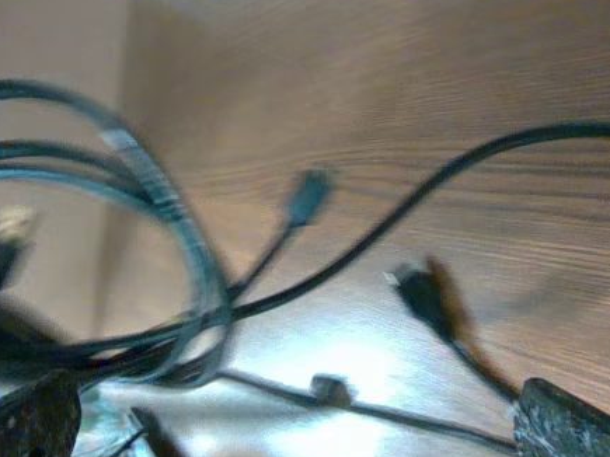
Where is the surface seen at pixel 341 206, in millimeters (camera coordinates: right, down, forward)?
(27, -16, 338)

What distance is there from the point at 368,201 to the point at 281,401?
18.6 centimetres

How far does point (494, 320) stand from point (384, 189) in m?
0.111

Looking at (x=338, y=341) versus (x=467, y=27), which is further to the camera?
(x=338, y=341)

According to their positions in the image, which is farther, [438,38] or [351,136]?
[351,136]

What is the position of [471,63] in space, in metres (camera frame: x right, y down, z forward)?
(0.094, -0.093, 0.258)

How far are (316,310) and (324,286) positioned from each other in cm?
2.1

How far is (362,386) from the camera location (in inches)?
11.94

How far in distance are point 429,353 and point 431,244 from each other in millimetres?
63

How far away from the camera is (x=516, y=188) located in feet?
0.751

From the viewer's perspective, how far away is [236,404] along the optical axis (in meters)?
0.438

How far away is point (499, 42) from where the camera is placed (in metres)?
0.244

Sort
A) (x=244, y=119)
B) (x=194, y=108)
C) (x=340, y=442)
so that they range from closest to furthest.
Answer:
(x=340, y=442), (x=244, y=119), (x=194, y=108)

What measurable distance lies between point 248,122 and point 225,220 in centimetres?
10.7

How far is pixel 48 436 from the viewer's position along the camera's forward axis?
8.3cm

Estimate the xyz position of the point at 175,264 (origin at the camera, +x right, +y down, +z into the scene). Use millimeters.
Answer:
(-170, 47, 599)

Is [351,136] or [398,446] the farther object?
[351,136]

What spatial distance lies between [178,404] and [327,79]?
1.373 ft

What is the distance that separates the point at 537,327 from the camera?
0.214 m

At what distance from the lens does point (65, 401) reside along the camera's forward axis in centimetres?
8.9

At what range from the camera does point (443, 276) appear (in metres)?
0.259

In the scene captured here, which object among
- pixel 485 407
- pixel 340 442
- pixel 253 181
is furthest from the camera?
pixel 253 181

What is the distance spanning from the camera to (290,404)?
36.6cm
